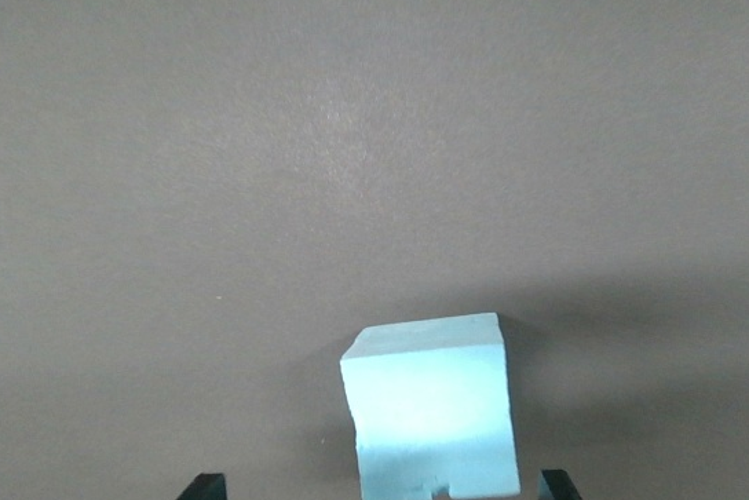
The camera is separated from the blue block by 195 mm.
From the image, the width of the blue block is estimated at 58 mm.
